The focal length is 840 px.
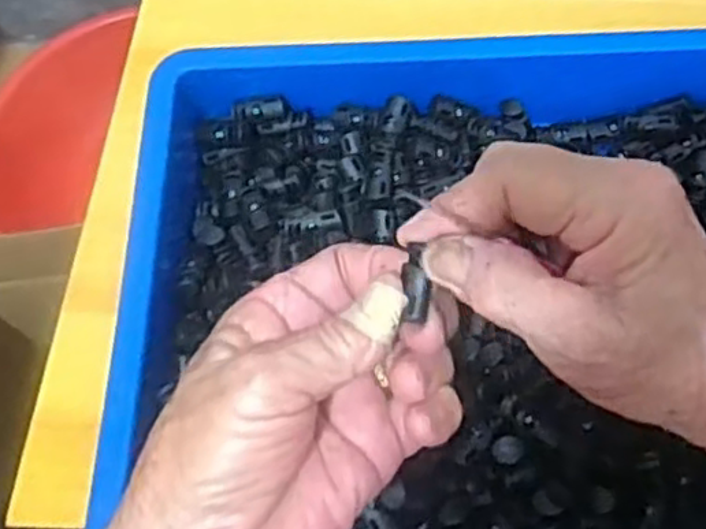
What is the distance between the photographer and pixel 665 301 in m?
0.255

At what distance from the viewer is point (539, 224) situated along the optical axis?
272mm

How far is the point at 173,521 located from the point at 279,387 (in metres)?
0.050

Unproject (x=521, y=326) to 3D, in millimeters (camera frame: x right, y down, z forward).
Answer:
(54, 18, 269)

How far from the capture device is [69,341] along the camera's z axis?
0.442 meters

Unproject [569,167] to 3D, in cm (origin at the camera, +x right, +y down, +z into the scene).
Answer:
(7.1, -3.2, 26.6)

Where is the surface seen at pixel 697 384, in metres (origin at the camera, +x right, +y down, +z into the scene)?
(0.108, 0.037, 0.262)

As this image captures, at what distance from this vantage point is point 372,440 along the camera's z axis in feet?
1.053

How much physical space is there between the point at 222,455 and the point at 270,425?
0.016 metres

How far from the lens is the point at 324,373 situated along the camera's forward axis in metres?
0.288

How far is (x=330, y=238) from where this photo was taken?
391mm

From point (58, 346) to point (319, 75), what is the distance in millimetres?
183

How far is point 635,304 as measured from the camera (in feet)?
0.850

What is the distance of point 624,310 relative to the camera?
0.262 meters

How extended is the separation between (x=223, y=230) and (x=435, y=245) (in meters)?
0.150

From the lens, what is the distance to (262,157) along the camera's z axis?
0.428 meters
